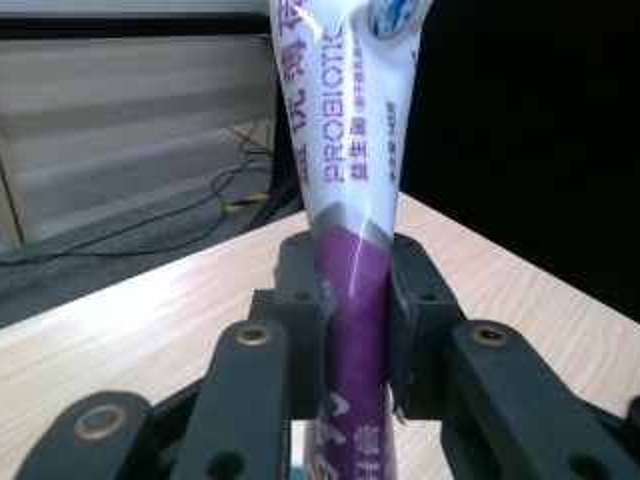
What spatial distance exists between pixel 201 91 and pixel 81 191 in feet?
2.030

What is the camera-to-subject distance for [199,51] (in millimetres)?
1521

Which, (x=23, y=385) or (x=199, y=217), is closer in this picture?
(x=23, y=385)

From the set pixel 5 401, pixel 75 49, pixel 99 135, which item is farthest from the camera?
pixel 99 135

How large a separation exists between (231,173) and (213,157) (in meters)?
0.121

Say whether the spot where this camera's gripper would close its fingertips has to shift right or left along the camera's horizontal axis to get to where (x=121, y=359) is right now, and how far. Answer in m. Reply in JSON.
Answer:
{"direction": "left", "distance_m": 0.160}

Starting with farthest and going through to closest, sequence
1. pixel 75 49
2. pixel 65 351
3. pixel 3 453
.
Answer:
pixel 75 49 > pixel 65 351 > pixel 3 453

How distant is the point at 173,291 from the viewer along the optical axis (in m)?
0.396

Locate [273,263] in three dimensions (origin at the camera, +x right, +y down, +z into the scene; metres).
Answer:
(-0.050, 0.024, 0.456)

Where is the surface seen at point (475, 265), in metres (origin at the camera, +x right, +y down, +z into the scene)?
(0.181, 0.029, 0.514)

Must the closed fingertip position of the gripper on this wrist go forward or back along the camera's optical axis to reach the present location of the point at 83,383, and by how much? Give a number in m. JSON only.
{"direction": "forward", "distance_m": 0.193}

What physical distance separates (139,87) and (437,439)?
1450mm

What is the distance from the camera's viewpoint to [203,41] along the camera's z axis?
59.48 inches

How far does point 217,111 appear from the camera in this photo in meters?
1.727

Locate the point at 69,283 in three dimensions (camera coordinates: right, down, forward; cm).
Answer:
(-77.5, 13.3, 131.0)

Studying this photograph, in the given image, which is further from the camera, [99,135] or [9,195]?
[99,135]

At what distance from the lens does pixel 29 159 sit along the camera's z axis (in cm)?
127.0

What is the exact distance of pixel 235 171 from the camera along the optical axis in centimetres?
208.9

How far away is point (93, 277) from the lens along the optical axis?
1349 millimetres

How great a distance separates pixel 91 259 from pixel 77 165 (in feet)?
1.982

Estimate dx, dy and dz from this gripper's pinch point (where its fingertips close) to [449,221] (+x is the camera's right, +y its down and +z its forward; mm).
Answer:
(166, -33, 472)

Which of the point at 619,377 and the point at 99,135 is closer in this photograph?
the point at 619,377

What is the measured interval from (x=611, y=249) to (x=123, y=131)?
1420mm

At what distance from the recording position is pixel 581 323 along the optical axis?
0.461m

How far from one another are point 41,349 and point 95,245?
128.9cm

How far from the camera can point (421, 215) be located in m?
0.587

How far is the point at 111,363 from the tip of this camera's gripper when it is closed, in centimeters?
28.2
